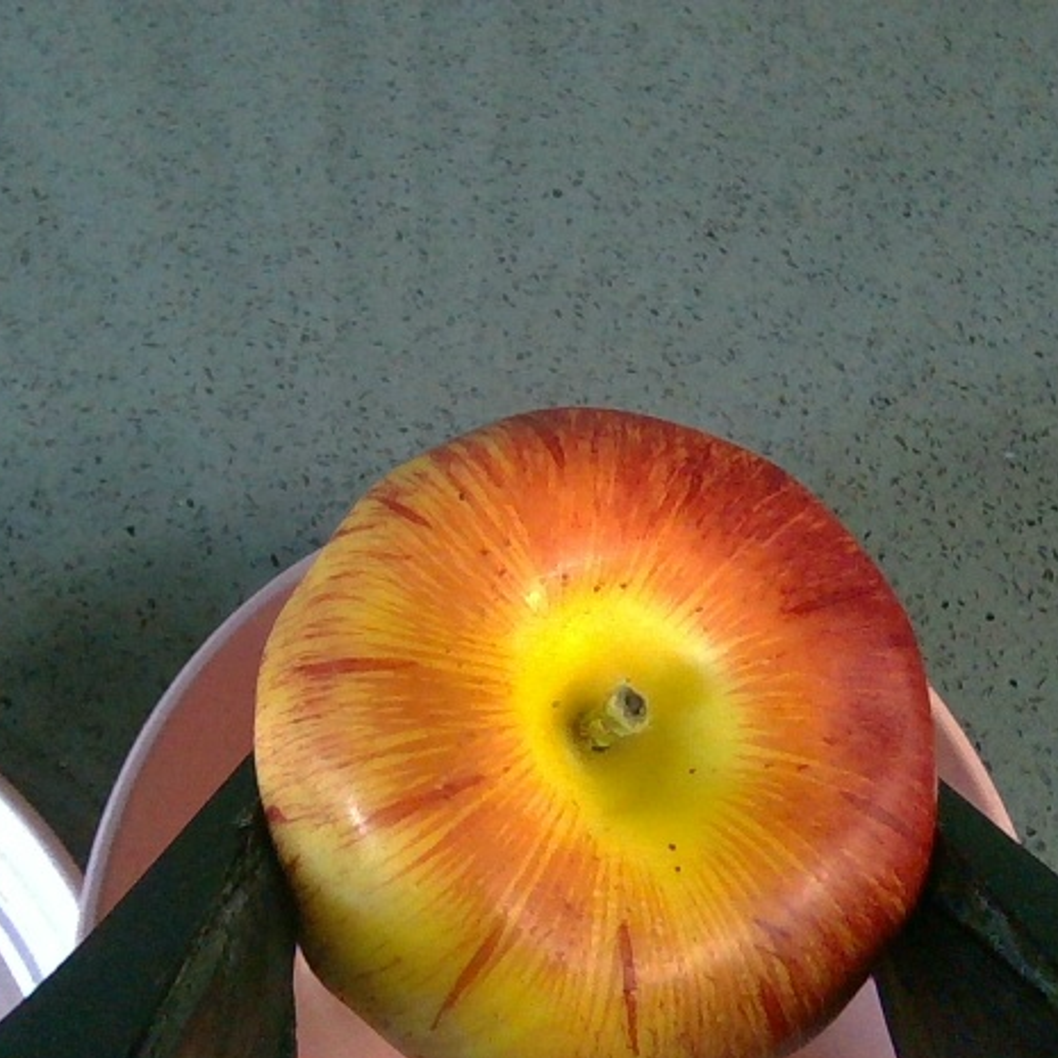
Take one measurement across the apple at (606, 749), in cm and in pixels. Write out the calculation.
Physical size ≈ 6.0 cm
Edge pixels: (255, 749), (931, 749)
Apparent size = 931 - 255 = 676 px
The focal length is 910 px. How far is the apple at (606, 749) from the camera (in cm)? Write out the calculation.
Distance from the camera = focal length · physical size / apparent size = 910 · 6.0 / 676 = 8.1 cm
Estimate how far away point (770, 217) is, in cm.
27.2
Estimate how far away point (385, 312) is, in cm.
24.4
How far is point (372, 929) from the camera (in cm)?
7.3
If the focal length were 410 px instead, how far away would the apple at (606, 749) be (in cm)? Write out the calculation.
Distance from the camera = focal length · physical size / apparent size = 410 · 6.0 / 676 = 3.6 cm
